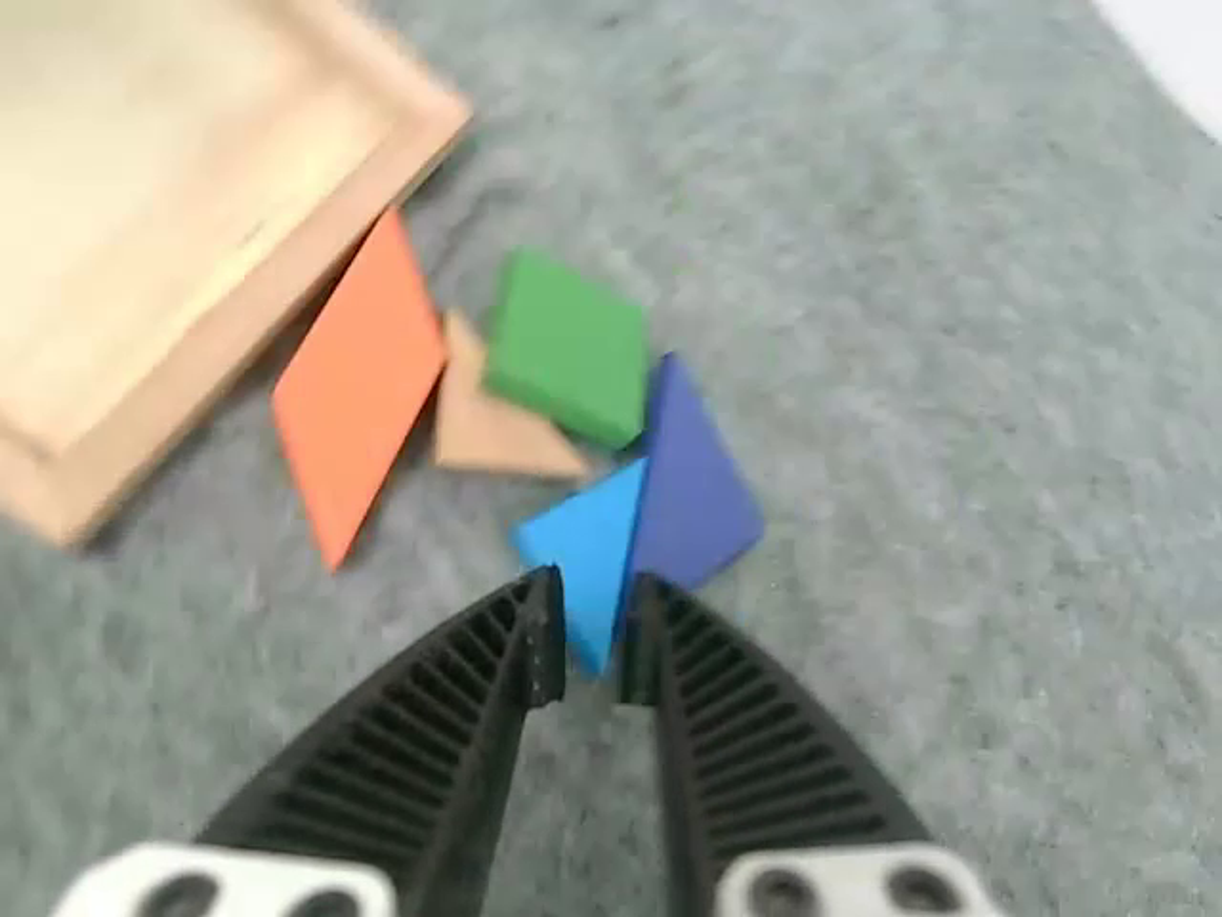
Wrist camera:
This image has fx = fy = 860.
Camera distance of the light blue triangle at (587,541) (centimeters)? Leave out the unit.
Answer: 18
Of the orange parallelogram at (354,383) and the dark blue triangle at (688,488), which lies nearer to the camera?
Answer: orange parallelogram
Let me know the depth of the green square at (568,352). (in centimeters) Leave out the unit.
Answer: 18
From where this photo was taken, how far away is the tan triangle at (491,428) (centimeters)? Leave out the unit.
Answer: 18
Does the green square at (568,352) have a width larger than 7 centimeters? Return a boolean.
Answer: False
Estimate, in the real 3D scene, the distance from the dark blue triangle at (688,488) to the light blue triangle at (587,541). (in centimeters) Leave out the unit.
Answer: 3
